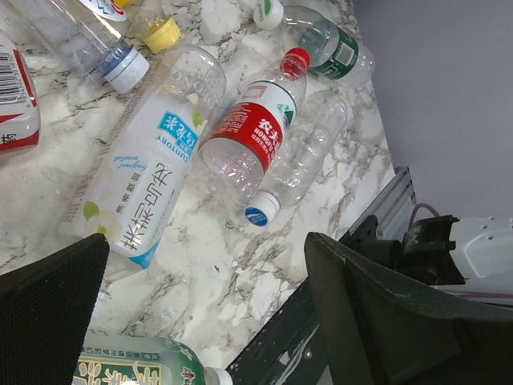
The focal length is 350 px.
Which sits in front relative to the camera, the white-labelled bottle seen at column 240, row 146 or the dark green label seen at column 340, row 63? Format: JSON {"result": "white-labelled bottle"}
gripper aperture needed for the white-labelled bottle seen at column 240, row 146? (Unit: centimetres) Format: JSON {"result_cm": 5.7}
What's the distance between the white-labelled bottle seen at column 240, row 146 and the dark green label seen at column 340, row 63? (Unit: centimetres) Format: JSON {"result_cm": 25.9}
